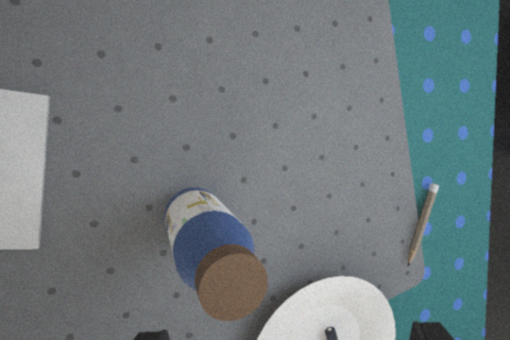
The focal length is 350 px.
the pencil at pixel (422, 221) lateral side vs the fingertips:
Right
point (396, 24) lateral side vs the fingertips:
Right
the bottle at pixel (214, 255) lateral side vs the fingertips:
Left
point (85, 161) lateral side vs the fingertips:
Left
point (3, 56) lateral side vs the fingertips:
Left
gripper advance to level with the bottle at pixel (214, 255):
1.9 in
